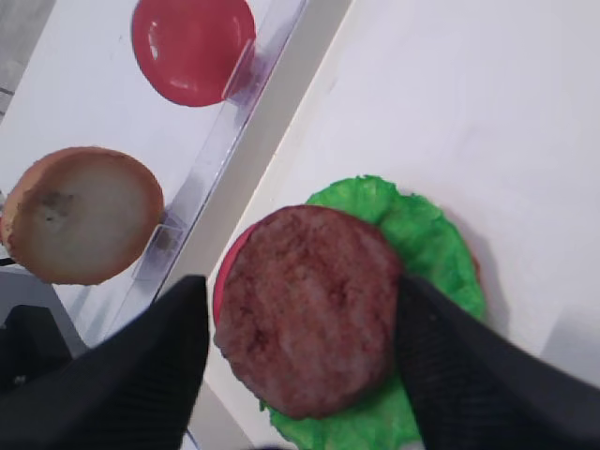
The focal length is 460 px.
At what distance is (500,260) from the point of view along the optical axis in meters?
0.191

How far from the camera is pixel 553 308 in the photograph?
176 millimetres

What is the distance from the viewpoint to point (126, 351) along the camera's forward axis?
0.081m

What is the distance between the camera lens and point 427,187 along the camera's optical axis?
0.713 feet

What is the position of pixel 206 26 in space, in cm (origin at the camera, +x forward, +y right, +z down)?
(26.3, -5.5, -10.5)

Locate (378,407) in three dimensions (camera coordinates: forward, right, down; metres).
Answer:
(0.185, 0.030, 0.079)

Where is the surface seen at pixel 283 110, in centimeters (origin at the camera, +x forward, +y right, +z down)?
(28.0, -1.2, -6.1)

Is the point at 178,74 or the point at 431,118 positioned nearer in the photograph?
the point at 431,118

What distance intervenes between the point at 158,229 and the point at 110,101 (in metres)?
0.186

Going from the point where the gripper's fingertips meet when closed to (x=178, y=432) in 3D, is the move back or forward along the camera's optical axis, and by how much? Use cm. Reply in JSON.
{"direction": "back", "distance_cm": 2.8}

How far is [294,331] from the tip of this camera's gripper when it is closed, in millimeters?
36

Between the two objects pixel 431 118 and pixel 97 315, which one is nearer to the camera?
pixel 431 118

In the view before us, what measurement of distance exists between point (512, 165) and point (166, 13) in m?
0.196

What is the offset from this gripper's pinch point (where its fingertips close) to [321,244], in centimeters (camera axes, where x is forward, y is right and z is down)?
(3.8, 0.7, -1.3)

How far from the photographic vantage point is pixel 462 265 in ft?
0.591

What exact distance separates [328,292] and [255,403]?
12.8cm

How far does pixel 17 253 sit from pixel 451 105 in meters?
0.256

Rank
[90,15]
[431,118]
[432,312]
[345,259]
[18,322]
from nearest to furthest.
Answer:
[432,312] < [345,259] < [431,118] < [18,322] < [90,15]

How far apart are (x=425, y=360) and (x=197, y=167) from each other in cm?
25.3

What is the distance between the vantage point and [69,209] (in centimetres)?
28.3

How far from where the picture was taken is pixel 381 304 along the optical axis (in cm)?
14.5

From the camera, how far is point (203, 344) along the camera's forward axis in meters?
0.113

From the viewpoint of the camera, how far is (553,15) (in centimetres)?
19.9

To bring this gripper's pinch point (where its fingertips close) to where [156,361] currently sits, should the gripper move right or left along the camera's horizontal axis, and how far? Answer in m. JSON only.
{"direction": "left", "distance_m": 0.025}

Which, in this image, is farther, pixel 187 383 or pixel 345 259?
pixel 345 259

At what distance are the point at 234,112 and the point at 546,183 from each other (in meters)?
0.175

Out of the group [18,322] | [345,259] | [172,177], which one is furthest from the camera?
[18,322]
